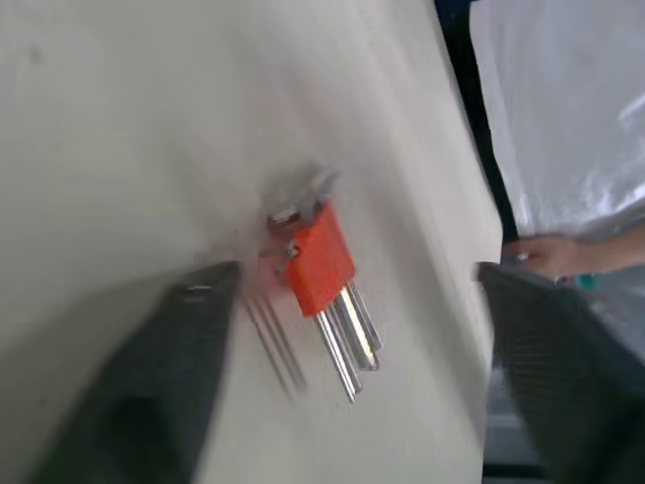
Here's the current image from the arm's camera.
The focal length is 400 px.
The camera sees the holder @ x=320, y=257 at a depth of 0.103 m.
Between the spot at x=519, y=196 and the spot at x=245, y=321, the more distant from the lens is the spot at x=519, y=196.
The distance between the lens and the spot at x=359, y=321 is 0.115 m.
